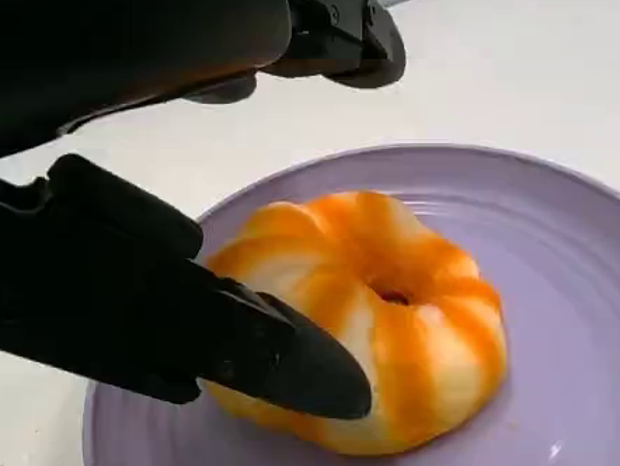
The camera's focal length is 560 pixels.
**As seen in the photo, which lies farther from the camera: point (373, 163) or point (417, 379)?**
point (373, 163)

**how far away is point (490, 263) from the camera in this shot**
around 190 mm

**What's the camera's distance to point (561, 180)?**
around 188 mm

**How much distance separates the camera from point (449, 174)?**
around 213 mm

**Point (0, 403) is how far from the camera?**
around 206 mm

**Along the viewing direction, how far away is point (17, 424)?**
around 197 mm

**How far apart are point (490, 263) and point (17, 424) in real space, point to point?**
around 175 mm

